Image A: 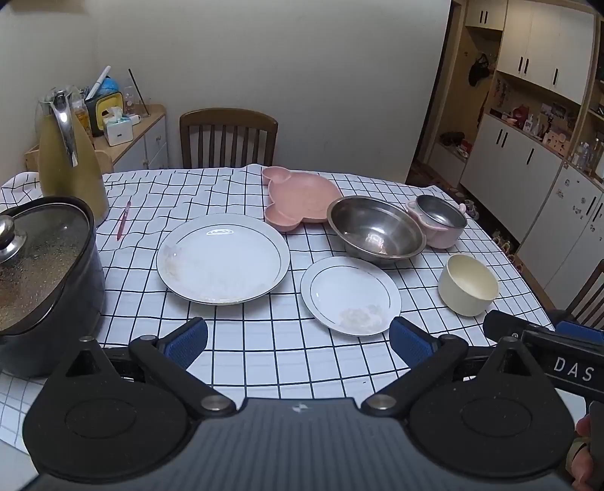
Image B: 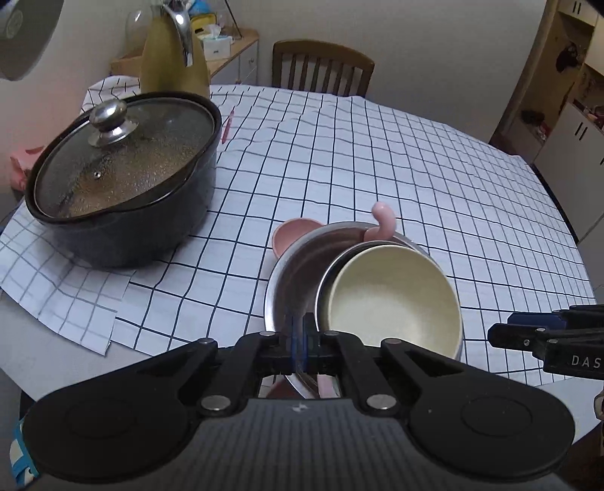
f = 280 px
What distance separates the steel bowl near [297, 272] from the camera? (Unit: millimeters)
About 248 mm.

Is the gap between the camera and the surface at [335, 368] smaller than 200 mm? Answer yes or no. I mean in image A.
no

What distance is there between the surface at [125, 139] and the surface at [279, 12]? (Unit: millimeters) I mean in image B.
My estimate is 1128 mm.

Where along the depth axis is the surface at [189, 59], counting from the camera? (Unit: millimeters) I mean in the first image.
959 mm from the camera.

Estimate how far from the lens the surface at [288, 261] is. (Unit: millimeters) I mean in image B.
The camera is 242 mm from the surface at [288, 261].

